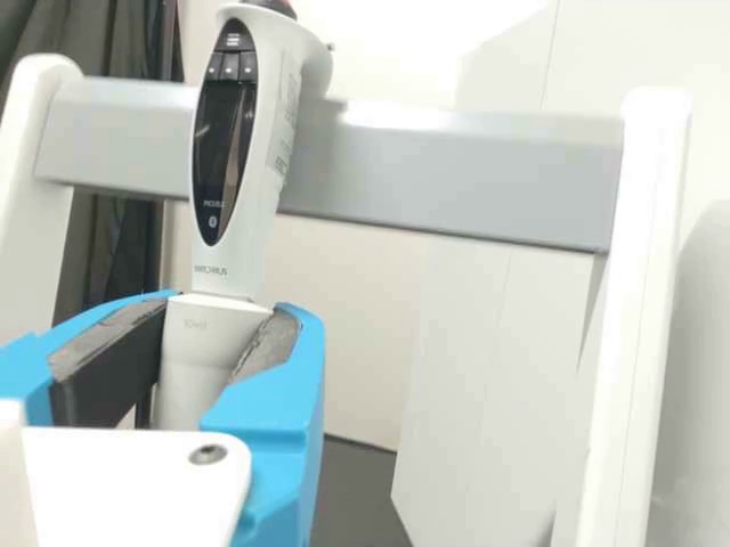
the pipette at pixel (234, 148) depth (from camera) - 0.12 m
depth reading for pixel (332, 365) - 1.06 m
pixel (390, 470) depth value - 0.64 m
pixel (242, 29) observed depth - 0.12 m
